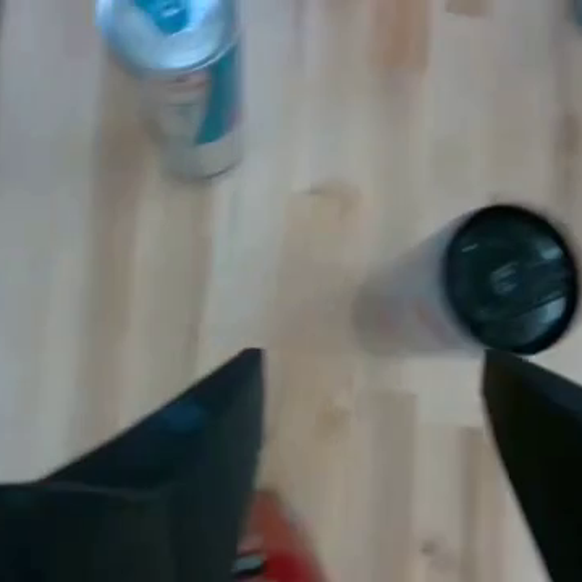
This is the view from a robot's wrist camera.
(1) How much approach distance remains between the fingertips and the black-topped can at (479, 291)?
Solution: 7.4 centimetres
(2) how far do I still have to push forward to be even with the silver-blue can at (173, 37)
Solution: 12.2 centimetres
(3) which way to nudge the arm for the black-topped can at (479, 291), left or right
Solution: Right
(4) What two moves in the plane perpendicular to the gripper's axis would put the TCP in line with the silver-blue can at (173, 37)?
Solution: 7.4 centimetres to the left and 7.4 centimetres up
